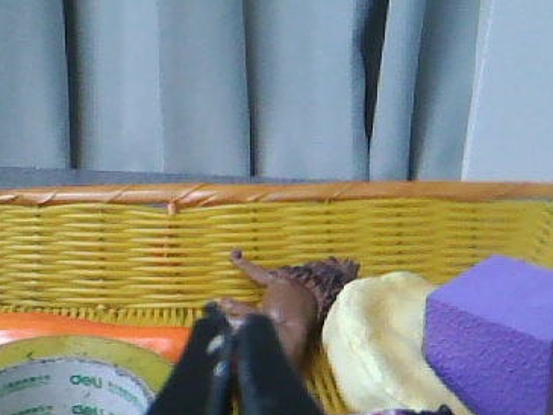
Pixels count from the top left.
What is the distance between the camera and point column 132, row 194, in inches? 16.9
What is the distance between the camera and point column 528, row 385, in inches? 12.6
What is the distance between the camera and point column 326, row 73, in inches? 24.6
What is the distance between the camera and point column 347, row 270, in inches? 16.4
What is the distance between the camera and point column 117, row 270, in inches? 16.8
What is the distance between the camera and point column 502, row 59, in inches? 23.4
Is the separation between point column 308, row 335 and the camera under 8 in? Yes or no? no
